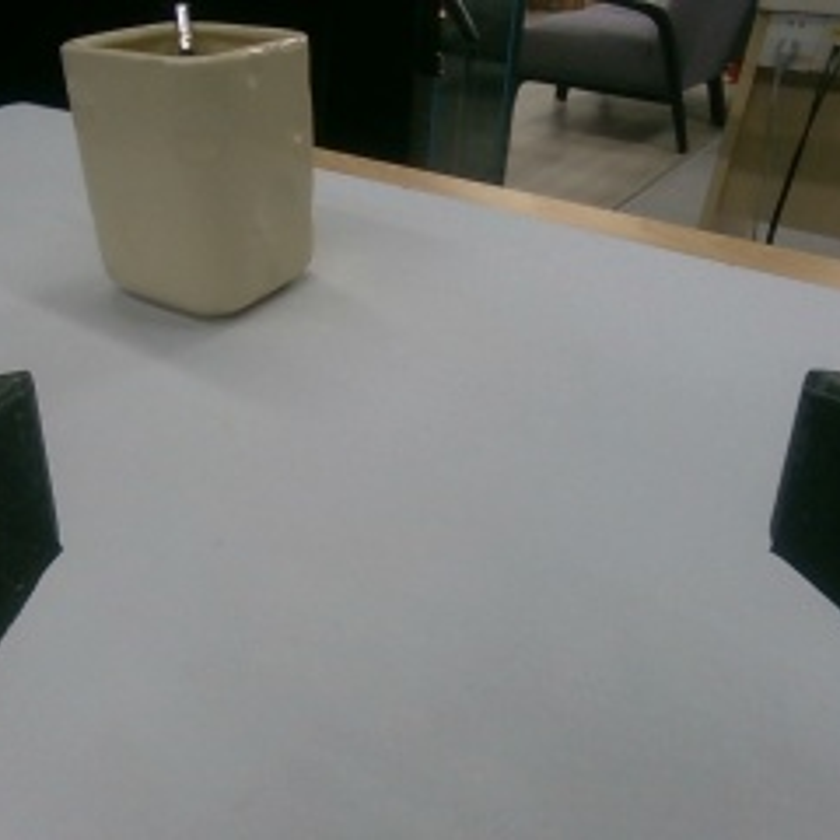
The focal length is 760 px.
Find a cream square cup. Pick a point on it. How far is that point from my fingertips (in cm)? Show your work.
Where the fingertips would meet: pixel (419, 464), depth ≈ 11.2 cm
Cream square cup: pixel (194, 120), depth ≈ 28.6 cm
Forward = object depth - fingertip depth = 28.6 - 11.2 = 17.4 cm
Right of the fingertips ≈ -7.1 cm
Down from the fingertips ≈ -11.9 cm
Total distance = √(forward² + right² + down²) = √(17.4² + (-7.1)² + (-11.9)²) = 22.2 cm
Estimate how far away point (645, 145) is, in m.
3.195
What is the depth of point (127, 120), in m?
0.294
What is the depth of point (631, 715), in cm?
17.9
